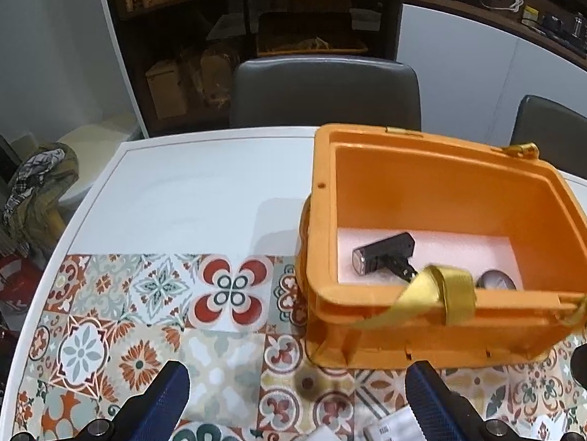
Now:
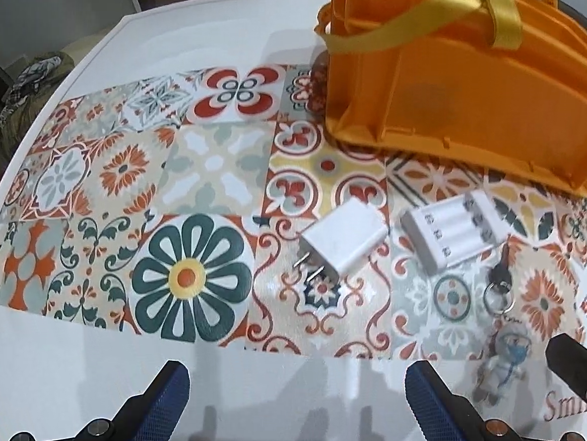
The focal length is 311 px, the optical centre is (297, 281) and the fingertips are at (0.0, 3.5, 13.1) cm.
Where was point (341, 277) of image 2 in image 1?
out of view
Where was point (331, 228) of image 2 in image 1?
out of view
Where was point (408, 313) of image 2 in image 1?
out of view
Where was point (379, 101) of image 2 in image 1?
[350, 335]
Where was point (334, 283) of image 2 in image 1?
out of view
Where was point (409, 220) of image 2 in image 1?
[368, 433]
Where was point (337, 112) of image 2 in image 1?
[316, 338]
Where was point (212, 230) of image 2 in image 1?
[220, 438]
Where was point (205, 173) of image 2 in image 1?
[210, 386]
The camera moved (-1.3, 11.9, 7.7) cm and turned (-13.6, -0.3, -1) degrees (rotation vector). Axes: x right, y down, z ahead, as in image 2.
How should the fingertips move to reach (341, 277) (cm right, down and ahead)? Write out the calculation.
Same point in image 1: out of view, so can't triangulate
Estimated depth ≈ 18.7 cm
Right of the camera = (x - centre x) · depth / focal length = (341 - 297) · 18.7 / 311 = 2.6 cm
Down from the camera = (y - centre y) · depth / focal length = (277 - 281) · 18.7 / 311 = -0.2 cm
Offset = (right, down, depth) - fingertips = (2.6, -0.2, 18.7) - (0.0, 3.5, 13.1) = (2.6, -3.7, 5.6) cm
Between the fingers? no
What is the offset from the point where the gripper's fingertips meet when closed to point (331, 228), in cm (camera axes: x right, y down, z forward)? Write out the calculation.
Same point in image 1: out of view, so can't triangulate
Estimated depth ≈ 18.9 cm
Right of the camera = (x - centre x) · depth / focal length = (331 - 297) · 18.9 / 311 = 2.1 cm
Down from the camera = (y - centre y) · depth / focal length = (228 - 281) · 18.9 / 311 = -3.2 cm
Offset = (right, down, depth) - fingertips = (2.1, -3.2, 18.9) - (0.0, 3.5, 13.1) = (2.1, -6.7, 5.8) cm
Between the fingers? no
